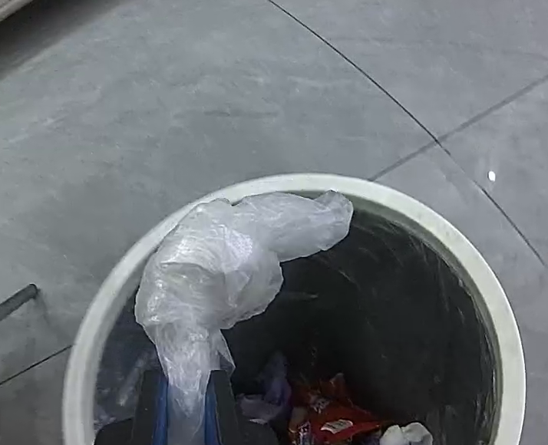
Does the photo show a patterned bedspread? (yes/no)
No
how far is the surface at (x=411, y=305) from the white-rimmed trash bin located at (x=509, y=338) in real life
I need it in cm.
About 9 cm
